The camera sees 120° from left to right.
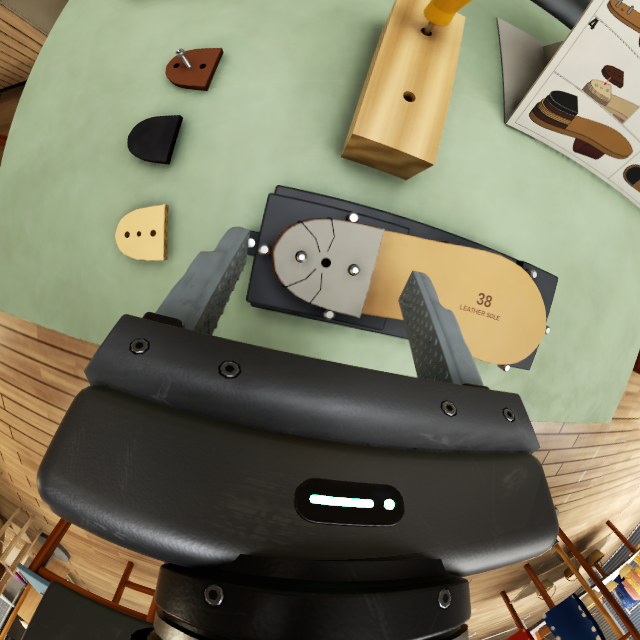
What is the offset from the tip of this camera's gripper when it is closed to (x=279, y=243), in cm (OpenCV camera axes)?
(-2.8, -1.7, 2.2)

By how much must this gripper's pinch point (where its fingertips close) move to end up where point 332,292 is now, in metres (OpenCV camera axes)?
(0.003, 0.011, 0.032)

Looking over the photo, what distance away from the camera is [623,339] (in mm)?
356

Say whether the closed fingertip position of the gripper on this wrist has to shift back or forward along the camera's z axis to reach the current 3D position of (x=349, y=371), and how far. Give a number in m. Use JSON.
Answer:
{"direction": "back", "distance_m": 0.082}

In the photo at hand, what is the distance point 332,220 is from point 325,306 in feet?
0.169

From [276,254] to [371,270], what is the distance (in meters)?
0.057

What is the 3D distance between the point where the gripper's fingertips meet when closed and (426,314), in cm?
5.5

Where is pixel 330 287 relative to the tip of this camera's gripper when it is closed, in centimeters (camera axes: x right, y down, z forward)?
(0.2, 0.8, 3.1)

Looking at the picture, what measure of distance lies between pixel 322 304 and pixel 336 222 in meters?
0.050

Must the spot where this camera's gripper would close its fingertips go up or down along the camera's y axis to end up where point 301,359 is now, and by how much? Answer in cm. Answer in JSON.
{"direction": "down", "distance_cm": 3.6}

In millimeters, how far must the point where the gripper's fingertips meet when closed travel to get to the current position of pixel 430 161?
144

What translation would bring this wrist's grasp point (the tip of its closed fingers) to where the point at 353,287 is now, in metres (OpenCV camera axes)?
(0.016, 0.008, 0.032)

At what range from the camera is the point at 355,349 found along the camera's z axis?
0.320 m

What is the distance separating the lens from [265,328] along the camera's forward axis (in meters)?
0.308

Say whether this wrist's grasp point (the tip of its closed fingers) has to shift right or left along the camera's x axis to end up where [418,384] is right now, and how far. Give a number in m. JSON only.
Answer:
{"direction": "right", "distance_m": 0.019}

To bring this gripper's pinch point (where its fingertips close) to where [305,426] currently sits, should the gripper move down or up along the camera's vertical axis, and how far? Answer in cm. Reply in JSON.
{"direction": "down", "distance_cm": 4.7}

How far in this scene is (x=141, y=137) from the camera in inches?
9.24

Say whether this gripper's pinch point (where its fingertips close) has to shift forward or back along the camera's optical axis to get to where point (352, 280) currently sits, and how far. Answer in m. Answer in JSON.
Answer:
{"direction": "forward", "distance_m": 0.031}

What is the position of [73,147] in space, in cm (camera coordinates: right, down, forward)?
(-29.3, -20.5, 23.8)

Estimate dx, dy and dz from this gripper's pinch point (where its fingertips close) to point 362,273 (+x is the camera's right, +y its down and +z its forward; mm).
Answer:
(21, -1, 30)
